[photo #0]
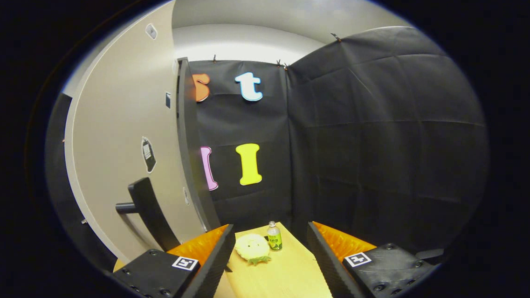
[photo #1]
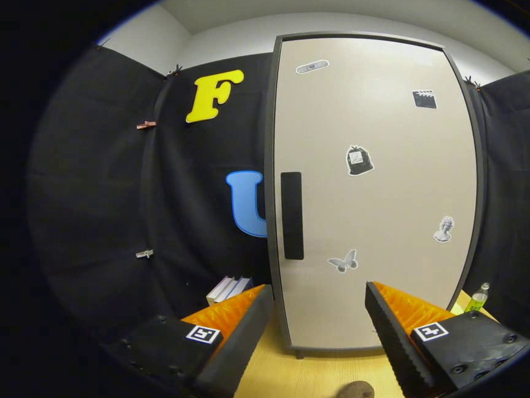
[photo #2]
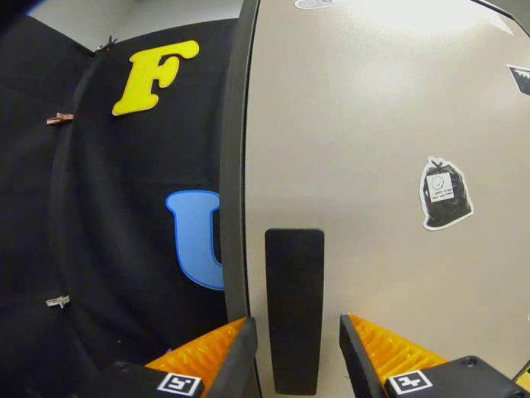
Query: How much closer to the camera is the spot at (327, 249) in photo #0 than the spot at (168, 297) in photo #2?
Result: 55 cm
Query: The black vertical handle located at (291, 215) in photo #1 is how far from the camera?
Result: 32 cm
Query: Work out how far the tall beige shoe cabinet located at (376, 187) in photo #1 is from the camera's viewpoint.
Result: 27 cm
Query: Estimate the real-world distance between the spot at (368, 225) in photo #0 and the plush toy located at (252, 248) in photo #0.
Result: 58 cm
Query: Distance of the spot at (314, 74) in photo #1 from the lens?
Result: 29 cm
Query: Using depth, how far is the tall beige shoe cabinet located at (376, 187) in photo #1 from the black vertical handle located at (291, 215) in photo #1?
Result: 14 cm
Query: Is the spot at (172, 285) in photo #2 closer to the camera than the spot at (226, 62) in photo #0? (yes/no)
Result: yes
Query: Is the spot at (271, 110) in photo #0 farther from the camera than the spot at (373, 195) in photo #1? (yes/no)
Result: yes
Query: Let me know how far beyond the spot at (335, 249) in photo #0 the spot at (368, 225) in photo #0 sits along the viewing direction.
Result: 46 cm
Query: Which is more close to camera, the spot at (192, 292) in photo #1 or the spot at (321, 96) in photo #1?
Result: the spot at (321, 96) in photo #1
